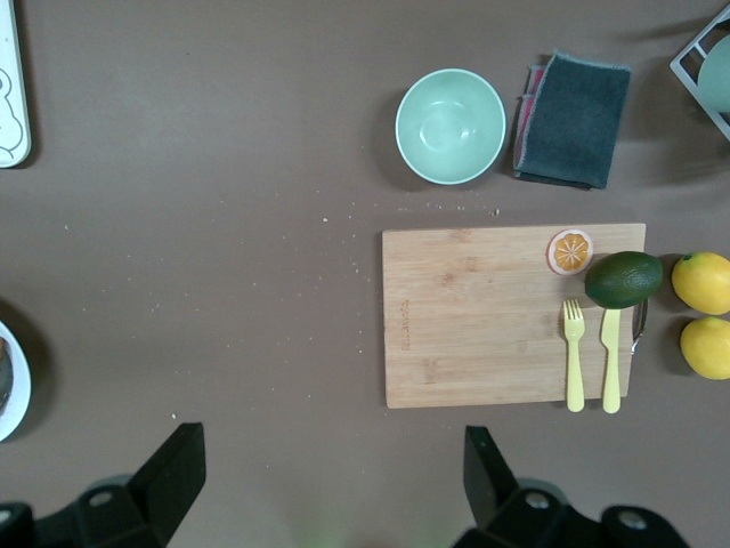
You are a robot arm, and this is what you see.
Query: Between pixel (306, 37) and pixel (315, 458), which is further from where the shot was taken?
Options: pixel (315, 458) | pixel (306, 37)
Result: pixel (315, 458)
Query: Does pixel (323, 433) lie beyond 0.8 metres of the camera?
Options: Yes | No
Result: No
Query: Which one is less deep in the scene, pixel (476, 438) or pixel (471, 317)?
Options: pixel (471, 317) | pixel (476, 438)
Result: pixel (476, 438)
Query: Pixel (546, 101) — depth?
Options: 0.51 metres | 0.32 metres
Result: 0.51 metres
